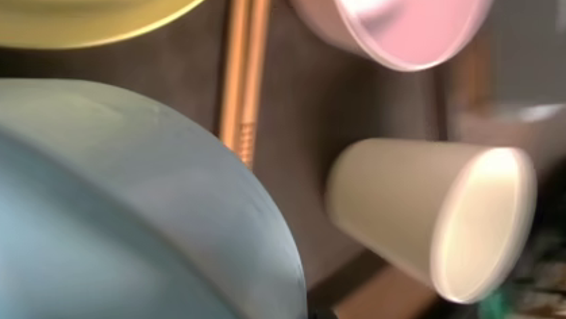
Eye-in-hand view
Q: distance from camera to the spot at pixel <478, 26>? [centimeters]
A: 31.7 cm
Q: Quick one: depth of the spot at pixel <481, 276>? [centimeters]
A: 22.9 cm
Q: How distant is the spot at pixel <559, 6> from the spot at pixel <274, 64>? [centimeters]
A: 19.5 cm
